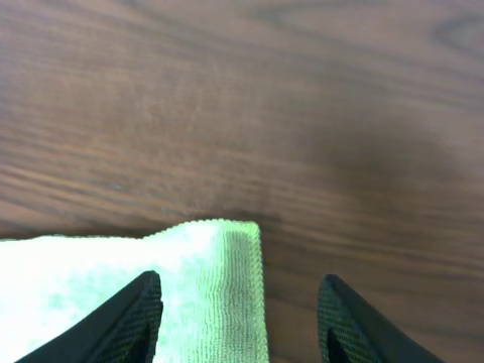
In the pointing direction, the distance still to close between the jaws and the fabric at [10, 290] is 1.6 in.
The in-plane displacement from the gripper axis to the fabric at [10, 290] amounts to 4.1 in left and 1.4 in down.
